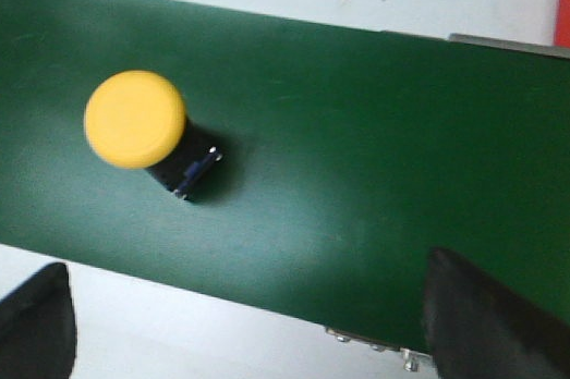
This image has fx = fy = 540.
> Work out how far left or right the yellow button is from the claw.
left: 41 millimetres
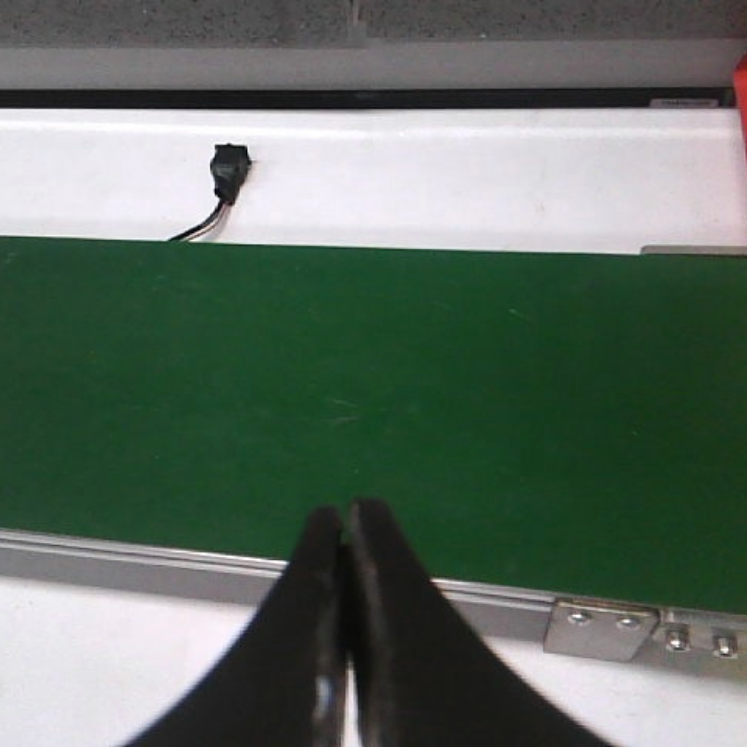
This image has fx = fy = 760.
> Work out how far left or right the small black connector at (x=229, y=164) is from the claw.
left: 75 millimetres
